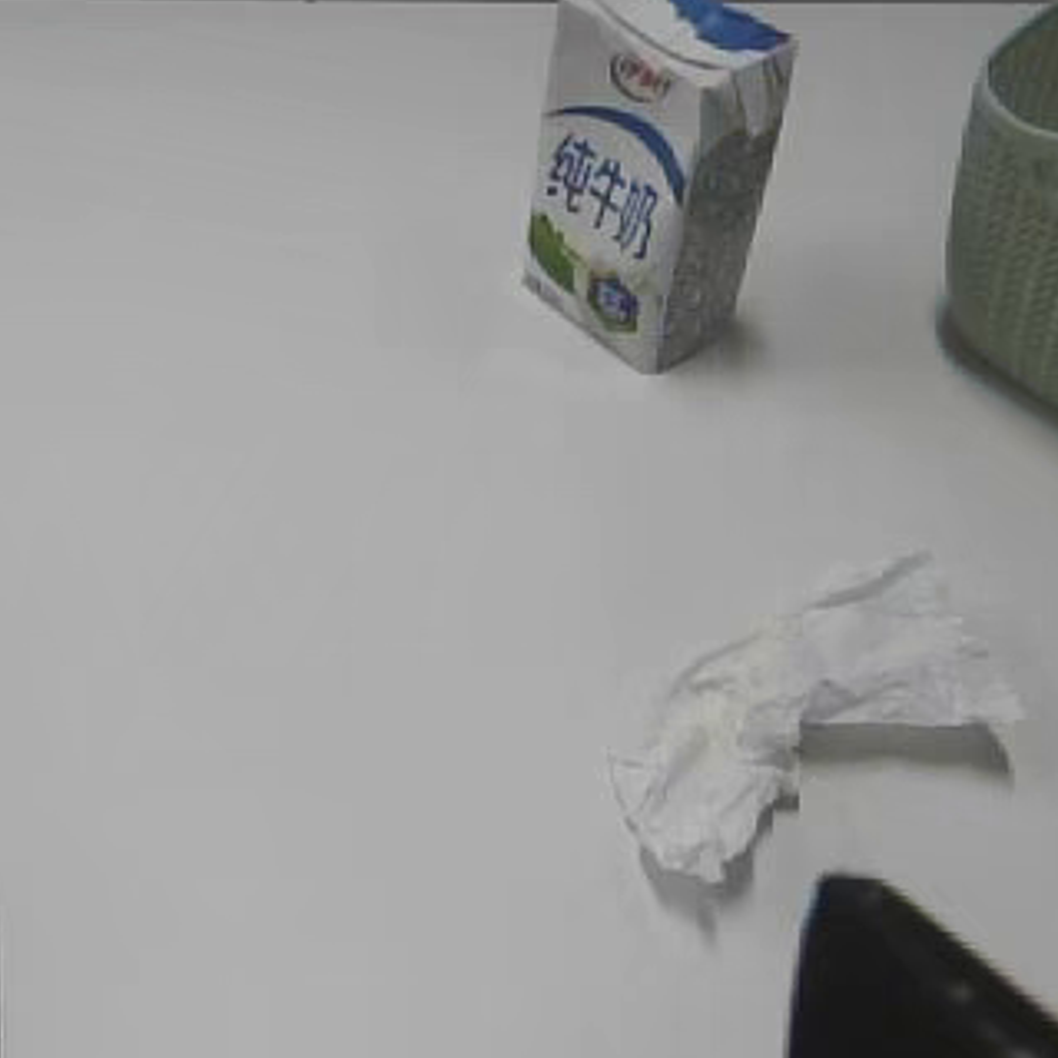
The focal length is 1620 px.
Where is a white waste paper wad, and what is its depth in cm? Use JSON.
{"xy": [877, 648], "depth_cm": 43.0}
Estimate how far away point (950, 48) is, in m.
0.671
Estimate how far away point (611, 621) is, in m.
0.462
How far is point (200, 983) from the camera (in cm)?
38.6
